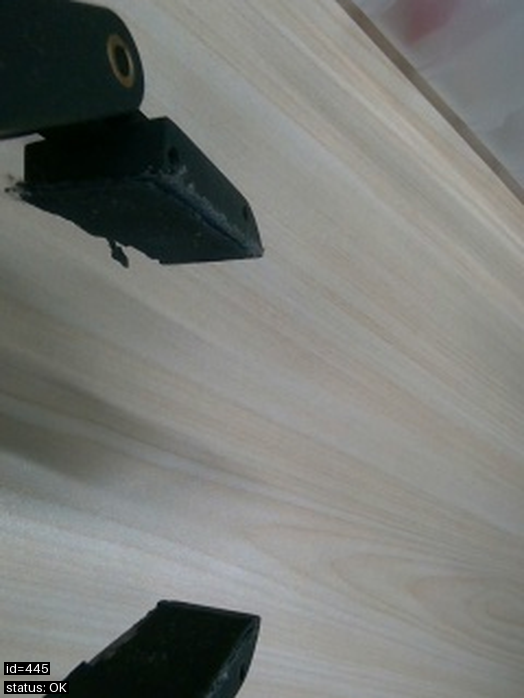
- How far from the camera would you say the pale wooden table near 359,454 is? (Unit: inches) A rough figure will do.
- 7 inches.
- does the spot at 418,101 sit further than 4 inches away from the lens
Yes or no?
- Yes.
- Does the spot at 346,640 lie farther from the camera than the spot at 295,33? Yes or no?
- Yes.
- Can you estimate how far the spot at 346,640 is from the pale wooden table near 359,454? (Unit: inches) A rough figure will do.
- 3 inches.
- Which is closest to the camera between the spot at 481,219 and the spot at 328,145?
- The spot at 328,145.
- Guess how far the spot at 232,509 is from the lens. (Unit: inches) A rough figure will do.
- 6 inches.
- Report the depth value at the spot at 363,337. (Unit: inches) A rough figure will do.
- 6 inches.
